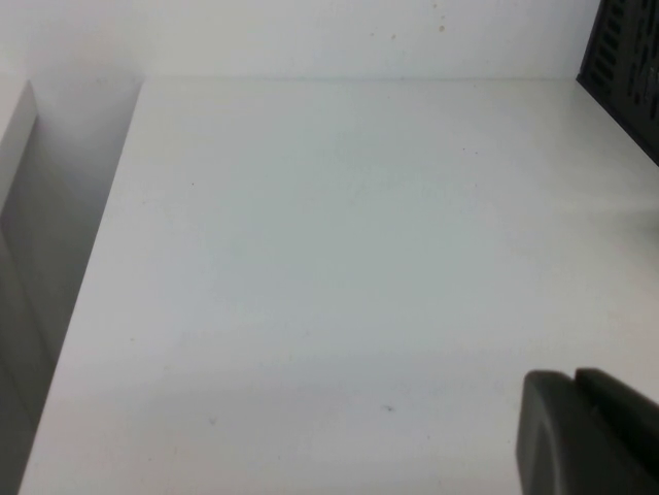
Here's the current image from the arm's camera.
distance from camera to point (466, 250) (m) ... 0.393
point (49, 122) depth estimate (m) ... 0.575
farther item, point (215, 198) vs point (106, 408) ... point (215, 198)
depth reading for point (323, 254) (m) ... 0.383
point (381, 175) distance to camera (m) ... 0.455
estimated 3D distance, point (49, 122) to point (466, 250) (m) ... 0.405
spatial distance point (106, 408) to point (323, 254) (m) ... 0.155
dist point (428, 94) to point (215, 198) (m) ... 0.246
